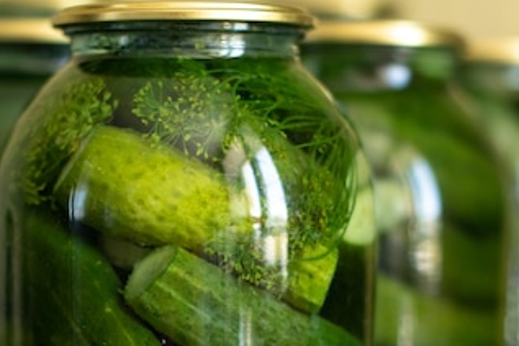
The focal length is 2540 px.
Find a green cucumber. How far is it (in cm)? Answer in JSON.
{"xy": [187, 212], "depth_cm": 86.3}
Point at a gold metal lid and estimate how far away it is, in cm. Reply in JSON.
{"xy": [184, 13], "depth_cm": 87.1}
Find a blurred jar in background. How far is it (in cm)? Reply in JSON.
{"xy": [426, 276], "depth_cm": 100.6}
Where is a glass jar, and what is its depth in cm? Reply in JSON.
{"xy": [184, 327], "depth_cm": 86.9}
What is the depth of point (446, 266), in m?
1.01
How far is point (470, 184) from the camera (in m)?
1.01
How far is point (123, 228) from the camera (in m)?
0.87
